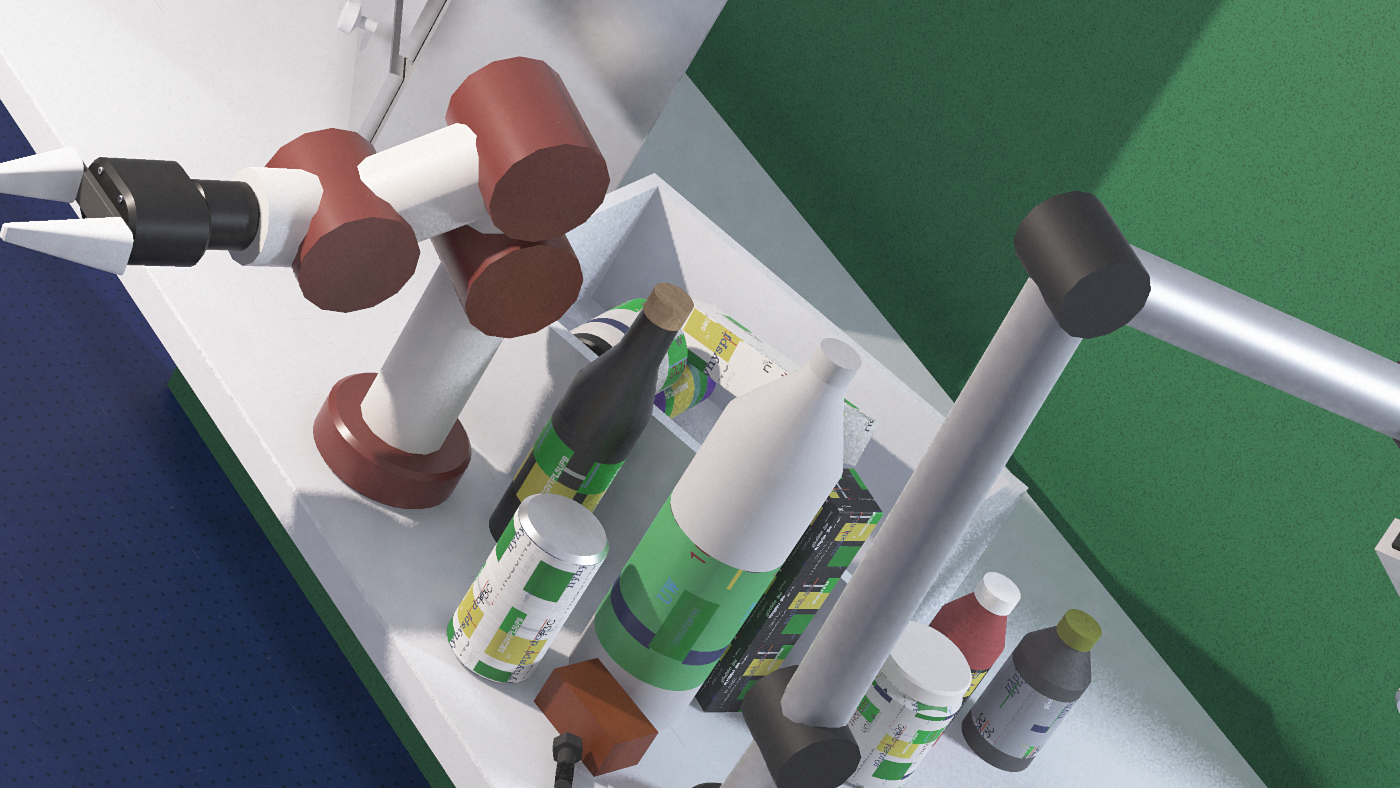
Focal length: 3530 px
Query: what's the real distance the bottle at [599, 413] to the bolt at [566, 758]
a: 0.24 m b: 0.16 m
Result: a: 0.24 m
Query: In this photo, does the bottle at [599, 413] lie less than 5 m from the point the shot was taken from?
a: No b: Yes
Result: b: Yes
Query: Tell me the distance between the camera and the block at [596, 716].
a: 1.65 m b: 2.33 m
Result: b: 2.33 m
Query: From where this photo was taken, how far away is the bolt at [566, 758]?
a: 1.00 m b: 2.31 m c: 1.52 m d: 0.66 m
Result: b: 2.31 m
